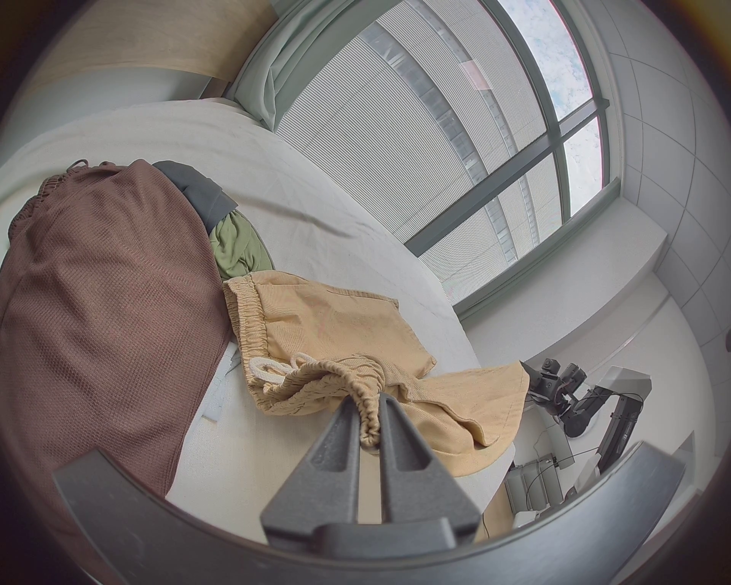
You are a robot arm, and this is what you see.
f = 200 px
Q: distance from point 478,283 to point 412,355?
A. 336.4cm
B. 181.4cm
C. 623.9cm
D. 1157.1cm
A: B. 181.4cm
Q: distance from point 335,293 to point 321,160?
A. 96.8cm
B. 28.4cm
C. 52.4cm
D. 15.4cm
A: A. 96.8cm
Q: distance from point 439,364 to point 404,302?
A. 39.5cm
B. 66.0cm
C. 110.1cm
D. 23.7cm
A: D. 23.7cm
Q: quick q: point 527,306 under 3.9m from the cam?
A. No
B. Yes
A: B. Yes
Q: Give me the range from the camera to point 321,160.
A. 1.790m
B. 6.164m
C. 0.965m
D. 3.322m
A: C. 0.965m
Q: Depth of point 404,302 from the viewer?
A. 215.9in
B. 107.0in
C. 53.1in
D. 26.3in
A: D. 26.3in
